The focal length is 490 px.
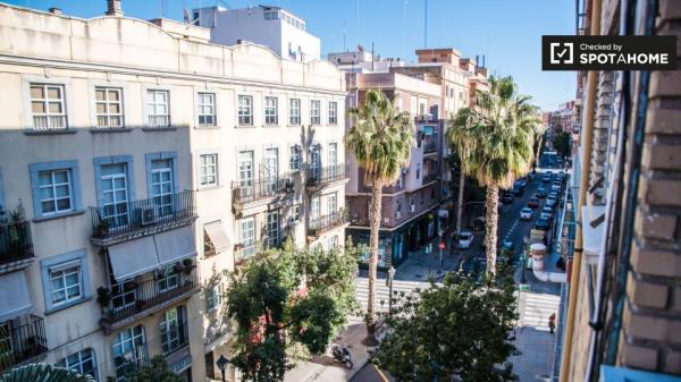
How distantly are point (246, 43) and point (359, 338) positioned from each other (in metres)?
16.1

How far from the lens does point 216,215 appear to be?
2033 cm

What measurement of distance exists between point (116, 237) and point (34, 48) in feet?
19.5

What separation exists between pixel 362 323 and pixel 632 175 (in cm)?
2705

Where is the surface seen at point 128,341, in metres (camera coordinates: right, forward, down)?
(-7.35, 17.11, 5.24)

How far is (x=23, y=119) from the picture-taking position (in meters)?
13.4

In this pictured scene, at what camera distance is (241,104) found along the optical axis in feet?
70.4

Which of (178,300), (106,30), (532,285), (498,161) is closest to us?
(106,30)

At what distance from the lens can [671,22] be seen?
240 cm

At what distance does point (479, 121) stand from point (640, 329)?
21.7 metres

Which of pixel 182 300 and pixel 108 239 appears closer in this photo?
pixel 108 239

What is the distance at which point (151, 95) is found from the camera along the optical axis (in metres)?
17.2

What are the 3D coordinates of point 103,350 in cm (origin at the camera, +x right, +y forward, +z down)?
(-775, 1612, 524)

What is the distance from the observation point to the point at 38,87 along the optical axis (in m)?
13.9

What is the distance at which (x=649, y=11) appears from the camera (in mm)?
2455

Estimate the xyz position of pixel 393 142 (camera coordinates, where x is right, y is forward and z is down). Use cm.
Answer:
(259, 2416, -239)

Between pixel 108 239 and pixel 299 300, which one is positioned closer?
pixel 108 239

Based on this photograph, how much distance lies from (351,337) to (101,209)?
51.4 feet

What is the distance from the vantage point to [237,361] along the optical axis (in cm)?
1667

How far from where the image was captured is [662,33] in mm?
2426

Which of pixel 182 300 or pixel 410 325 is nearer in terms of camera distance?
pixel 410 325

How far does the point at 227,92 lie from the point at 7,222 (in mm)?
9818

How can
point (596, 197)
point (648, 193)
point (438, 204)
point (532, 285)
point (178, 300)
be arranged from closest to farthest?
point (648, 193), point (596, 197), point (178, 300), point (532, 285), point (438, 204)
